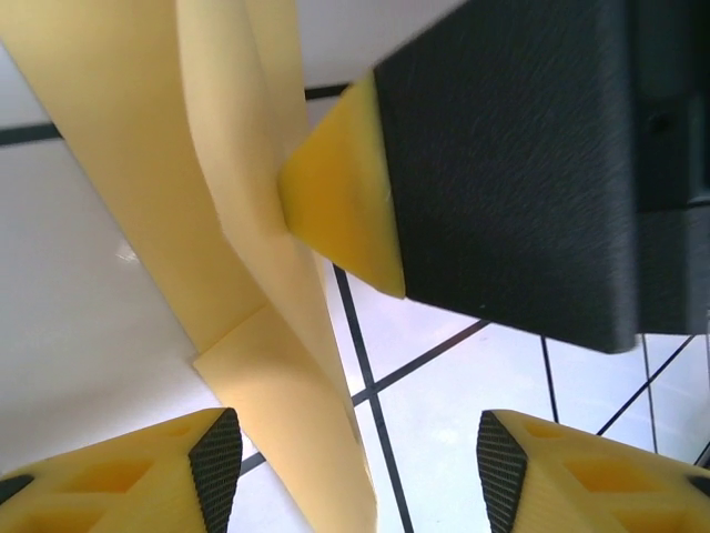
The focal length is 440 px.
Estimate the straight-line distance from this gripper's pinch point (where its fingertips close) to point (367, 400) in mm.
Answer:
61

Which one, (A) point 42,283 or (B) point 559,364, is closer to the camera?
(A) point 42,283

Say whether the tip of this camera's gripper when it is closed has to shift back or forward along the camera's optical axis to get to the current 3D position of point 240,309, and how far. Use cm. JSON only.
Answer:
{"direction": "forward", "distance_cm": 3.3}

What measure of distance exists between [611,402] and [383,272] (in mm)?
246

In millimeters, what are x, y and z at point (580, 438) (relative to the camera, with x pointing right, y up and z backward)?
(40, -29, -76)

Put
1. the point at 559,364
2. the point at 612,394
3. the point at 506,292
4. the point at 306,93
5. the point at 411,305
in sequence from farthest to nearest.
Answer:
the point at 612,394, the point at 559,364, the point at 411,305, the point at 306,93, the point at 506,292

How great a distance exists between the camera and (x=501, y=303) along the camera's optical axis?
6.4cm

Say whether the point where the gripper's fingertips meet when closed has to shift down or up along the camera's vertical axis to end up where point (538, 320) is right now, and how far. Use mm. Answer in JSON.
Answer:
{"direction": "up", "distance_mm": 27}

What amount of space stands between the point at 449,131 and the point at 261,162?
0.247ft

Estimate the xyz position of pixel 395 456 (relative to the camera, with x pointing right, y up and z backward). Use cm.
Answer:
(1.6, -6.9, -16.1)

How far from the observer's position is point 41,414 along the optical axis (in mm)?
101

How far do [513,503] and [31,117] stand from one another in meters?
0.128

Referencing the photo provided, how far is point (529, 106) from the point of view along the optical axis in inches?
2.12

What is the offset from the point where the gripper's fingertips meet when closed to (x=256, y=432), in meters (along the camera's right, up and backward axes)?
(-0.030, -0.015, -0.037)

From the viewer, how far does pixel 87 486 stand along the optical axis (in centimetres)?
6.8

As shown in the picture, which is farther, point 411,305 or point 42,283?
point 411,305

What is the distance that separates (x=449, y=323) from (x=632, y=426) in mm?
182

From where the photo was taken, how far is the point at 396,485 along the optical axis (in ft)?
0.532

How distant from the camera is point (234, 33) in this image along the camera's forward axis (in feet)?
0.391

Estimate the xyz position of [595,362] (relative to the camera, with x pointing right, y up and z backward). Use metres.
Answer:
(0.133, -0.051, -0.240)

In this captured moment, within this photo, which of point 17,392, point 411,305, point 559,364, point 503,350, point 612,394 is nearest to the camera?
point 17,392

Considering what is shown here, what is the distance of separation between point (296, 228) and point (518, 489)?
6.6cm

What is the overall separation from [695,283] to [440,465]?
0.447ft

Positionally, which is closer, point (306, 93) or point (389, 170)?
point (389, 170)

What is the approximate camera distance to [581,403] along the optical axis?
0.769 ft

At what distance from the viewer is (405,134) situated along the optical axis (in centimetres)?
6.3

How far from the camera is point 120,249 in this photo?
10.8cm
